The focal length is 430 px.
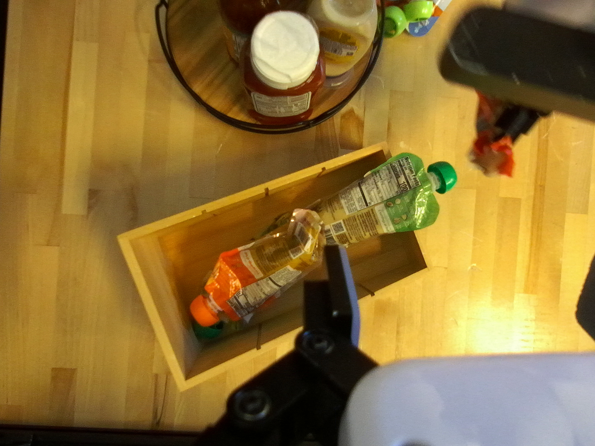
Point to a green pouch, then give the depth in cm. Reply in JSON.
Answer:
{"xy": [403, 198], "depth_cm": 44.2}

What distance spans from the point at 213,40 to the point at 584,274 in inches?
20.43

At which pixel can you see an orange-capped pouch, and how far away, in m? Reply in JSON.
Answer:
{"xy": [245, 277], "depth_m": 0.432}

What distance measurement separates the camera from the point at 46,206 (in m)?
0.487

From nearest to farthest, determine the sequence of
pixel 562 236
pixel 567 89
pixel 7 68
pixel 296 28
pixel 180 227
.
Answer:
pixel 567 89 → pixel 296 28 → pixel 180 227 → pixel 7 68 → pixel 562 236

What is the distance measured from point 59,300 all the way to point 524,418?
0.521 metres

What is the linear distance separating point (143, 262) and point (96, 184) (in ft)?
0.529

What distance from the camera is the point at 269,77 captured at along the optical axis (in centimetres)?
33.6

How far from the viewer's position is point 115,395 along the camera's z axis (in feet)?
1.610

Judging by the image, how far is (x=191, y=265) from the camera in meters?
0.489

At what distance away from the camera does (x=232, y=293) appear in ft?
1.435

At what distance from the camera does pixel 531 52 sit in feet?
0.710

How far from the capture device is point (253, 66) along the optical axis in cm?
34.0

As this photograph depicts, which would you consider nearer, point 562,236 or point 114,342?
point 114,342

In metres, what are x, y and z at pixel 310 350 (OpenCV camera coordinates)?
(0.003, 0.030, 0.102)

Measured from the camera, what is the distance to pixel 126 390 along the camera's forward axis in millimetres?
491

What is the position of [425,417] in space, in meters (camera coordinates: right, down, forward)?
(0.021, 0.032, 0.070)

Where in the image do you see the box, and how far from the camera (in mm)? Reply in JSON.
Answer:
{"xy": [191, 216], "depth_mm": 385}

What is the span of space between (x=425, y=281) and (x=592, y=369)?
45.1 cm

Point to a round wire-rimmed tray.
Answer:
[208,103]

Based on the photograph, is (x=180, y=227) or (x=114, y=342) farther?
(x=114, y=342)
